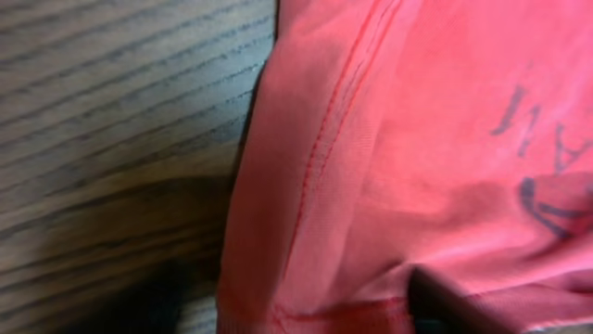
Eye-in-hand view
Q: the depth at pixel 258,319?
A: 10.3 centimetres
Q: how far away is pixel 367,116 from pixel 259,165
A: 4.2 centimetres
Q: Can you tell if pixel 110,38 is more than 7 centimetres away from the camera? Write 1 for yes and 0 for no.
A: 1
Q: How far is pixel 110,38 from pixel 258,319?
A: 10.3 centimetres
Q: If I'm looking through this camera, how far away is pixel 367,116?
A: 10.7 centimetres
Q: If I'm looking through this camera, how far away is pixel 207,249?
A: 10.3 centimetres
Q: Could you estimate how far pixel 397,128 is from the camera?
A: 11.2 centimetres
